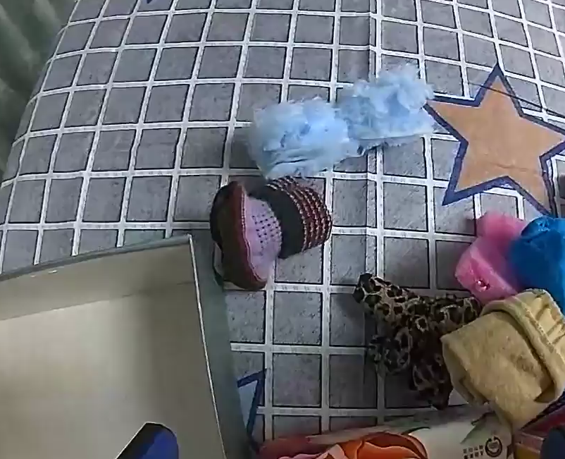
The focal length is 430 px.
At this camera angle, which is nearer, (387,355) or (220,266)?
(387,355)

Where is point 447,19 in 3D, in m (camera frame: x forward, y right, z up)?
(0.370, 0.150, 0.215)

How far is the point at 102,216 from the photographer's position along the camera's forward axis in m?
0.322

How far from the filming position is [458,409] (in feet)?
0.799

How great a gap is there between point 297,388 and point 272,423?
1.19 inches

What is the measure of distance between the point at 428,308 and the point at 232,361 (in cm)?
13.8

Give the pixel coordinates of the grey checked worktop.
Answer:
(299, 35)

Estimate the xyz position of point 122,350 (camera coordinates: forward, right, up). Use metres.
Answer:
(0.290, -0.118, -0.082)

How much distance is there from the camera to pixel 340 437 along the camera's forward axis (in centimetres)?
23.3

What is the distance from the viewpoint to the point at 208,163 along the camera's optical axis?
0.331 metres

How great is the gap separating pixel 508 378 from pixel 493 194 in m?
0.170

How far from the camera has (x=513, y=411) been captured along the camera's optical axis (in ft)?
0.632

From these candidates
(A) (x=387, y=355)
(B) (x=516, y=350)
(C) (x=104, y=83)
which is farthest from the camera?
(C) (x=104, y=83)

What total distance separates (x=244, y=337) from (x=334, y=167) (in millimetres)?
142

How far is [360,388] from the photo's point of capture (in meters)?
0.278

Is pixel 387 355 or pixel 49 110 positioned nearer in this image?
pixel 387 355

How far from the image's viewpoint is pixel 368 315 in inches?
11.51

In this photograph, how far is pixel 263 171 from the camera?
30.0 centimetres
